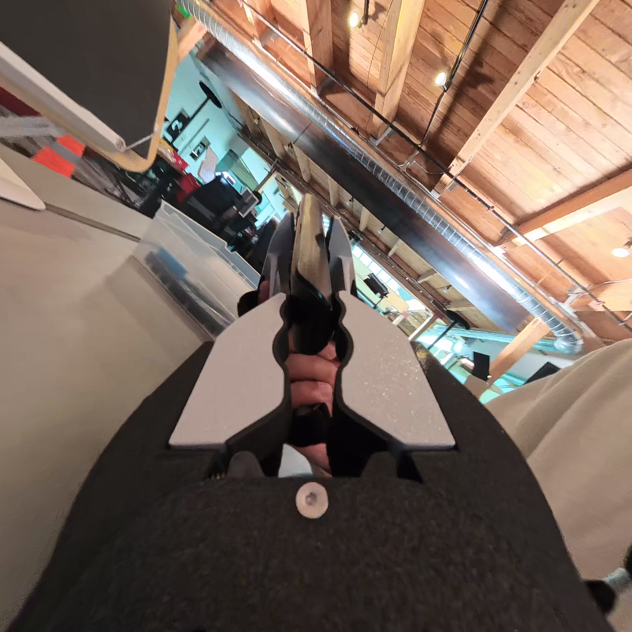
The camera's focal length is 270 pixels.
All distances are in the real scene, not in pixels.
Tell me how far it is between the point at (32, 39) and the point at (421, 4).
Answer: ~3.64 metres
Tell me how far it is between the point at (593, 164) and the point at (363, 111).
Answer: ~2.95 metres
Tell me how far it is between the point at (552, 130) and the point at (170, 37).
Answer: ~3.52 metres
